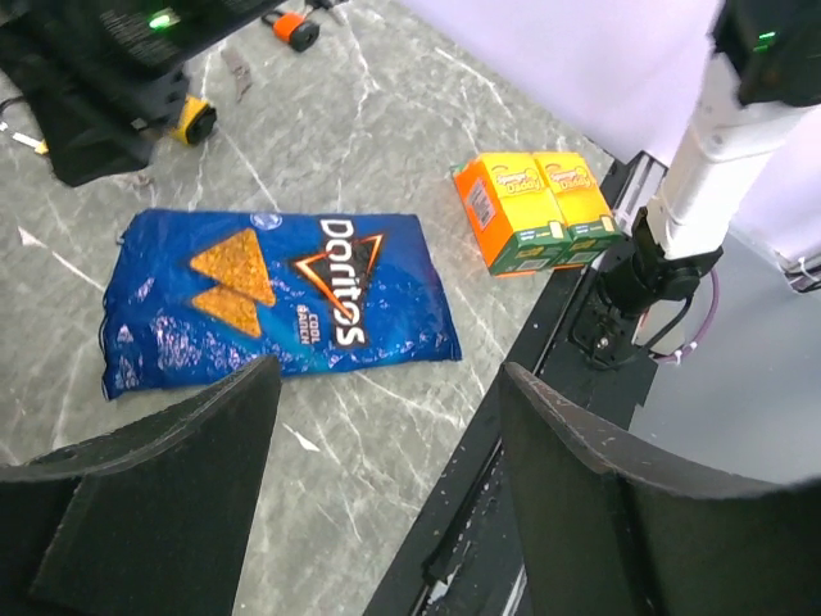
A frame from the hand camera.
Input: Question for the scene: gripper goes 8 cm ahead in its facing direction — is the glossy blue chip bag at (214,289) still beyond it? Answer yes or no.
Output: Yes.
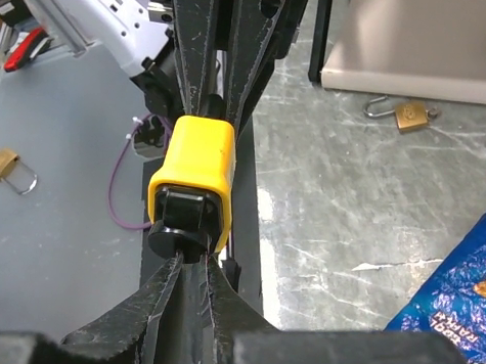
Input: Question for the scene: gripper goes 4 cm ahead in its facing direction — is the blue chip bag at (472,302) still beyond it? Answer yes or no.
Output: Yes.
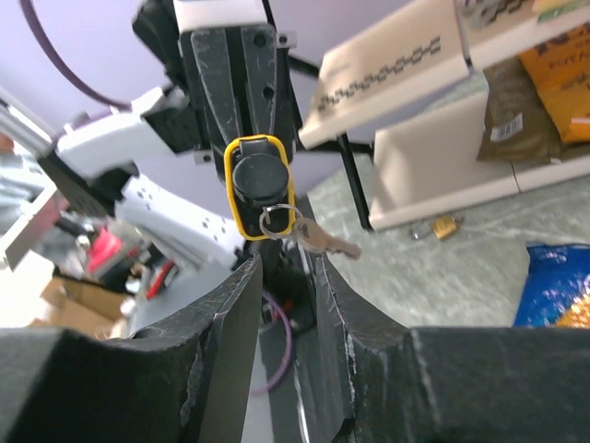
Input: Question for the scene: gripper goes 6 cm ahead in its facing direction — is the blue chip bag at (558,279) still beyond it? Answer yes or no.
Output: Yes.
